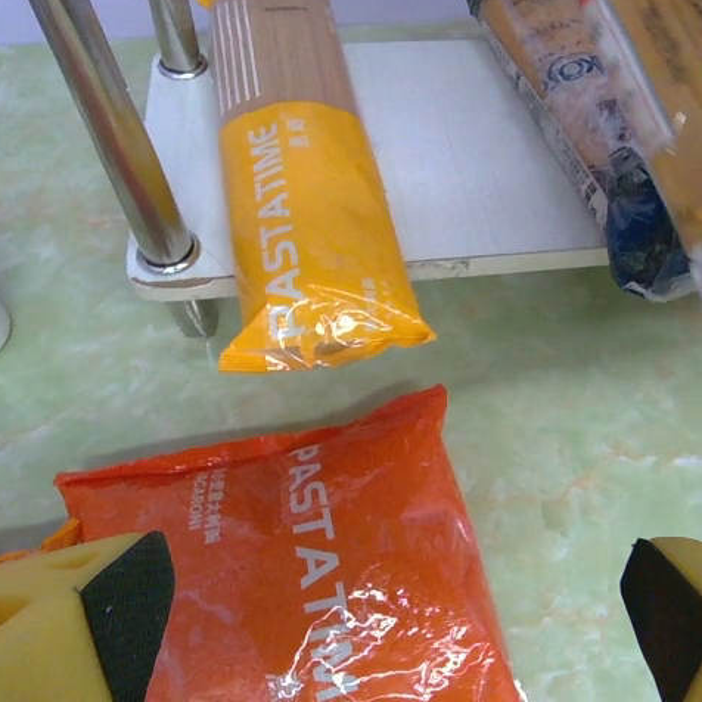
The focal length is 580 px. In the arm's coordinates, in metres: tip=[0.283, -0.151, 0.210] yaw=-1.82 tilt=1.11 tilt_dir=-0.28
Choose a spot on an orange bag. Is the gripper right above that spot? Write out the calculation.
Orange bag: pixel (331, 583)
Spot straight below the gripper: (374, 643)
Error right in the picture ≈ -0.017 m
Error up in the picture ≈ 0.019 m
Picture right, in the arm's axes = (cos(yaw), sin(yaw)) = (cos(-1.82), sin(-1.82)) = (-0.247, -0.969)
Picture up, in the arm's axes = (-sin(yaw), cos(yaw)) = (0.969, -0.247)
Move = error right * picture right + error up * picture up = -0.017 * (-0.247, -0.969) + 0.019 * (0.969, -0.247) = (0.023, 0.012) m
Target = tip + move = (0.283, -0.151) + (0.023, 0.012) = (0.306, -0.139) m
Distance to move = sqrt(0.023^2 + 0.012^2) = 0.026 m
Lined up (within 0.02 m)? 0.026 >= 0.02, so no
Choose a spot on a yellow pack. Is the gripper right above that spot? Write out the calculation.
Yellow pack: pixel (325, 288)
Spot straight below the gripper: (374, 643)
Error right in the picture ≈ -0.027 m
Error up in the picture ≈ 0.127 m
Picture right, in the arm's axes = (cos(yaw), sin(yaw)) = (cos(-1.82), sin(-1.82)) = (-0.247, -0.969)
Picture up, in the arm's axes = (-sin(yaw), cos(yaw)) = (0.969, -0.247)
Move = error right * picture right + error up * picture up = -0.027 * (-0.247, -0.969) + 0.127 * (0.969, -0.247) = (0.130, -0.005) m
Target = tip + move = (0.283, -0.151) + (0.130, -0.005) = (0.413, -0.156) m
Distance to move = sqrt(0.130^2 + (-0.005)^2) = 0.130 m
Lined up (within 0.02 m)? 0.130 >= 0.02, so no
